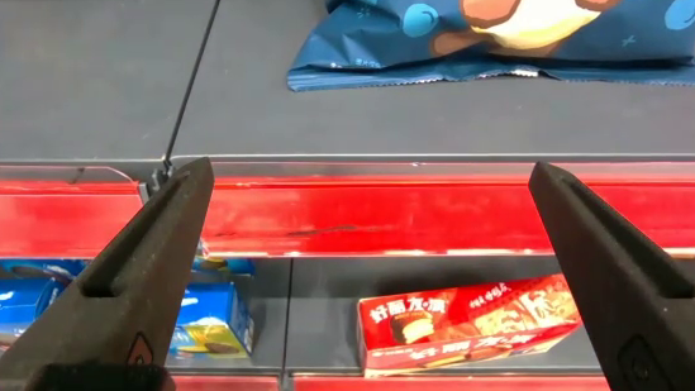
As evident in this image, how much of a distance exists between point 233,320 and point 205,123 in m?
0.310

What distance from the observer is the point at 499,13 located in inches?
6.59

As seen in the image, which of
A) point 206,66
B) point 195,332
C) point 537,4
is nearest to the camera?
point 537,4

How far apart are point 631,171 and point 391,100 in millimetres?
109

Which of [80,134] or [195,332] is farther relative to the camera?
[195,332]

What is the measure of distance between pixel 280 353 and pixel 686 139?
1.570ft

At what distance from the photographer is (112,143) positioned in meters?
0.190

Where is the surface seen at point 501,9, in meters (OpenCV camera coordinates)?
(0.063, -0.076, 0.166)

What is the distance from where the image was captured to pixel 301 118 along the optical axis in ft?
0.642

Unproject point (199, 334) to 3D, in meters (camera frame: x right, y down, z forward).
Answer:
(-0.160, 0.151, 0.449)

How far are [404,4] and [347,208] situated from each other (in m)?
0.089

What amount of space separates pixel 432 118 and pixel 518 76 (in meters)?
0.056

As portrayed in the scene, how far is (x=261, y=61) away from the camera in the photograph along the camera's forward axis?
0.720 feet

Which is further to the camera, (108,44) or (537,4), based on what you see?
(108,44)

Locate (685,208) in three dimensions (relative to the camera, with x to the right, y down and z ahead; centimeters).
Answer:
(14.9, 0.5, 18.1)

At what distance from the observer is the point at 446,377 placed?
50.8 centimetres

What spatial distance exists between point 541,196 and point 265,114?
0.130 m

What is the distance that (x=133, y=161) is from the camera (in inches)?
7.25

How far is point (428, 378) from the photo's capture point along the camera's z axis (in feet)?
1.671

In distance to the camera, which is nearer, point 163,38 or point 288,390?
point 163,38

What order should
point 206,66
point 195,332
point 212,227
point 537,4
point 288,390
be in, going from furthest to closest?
point 288,390 → point 195,332 → point 206,66 → point 212,227 → point 537,4

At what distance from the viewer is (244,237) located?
0.190m

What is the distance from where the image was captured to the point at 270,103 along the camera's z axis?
20.2 centimetres
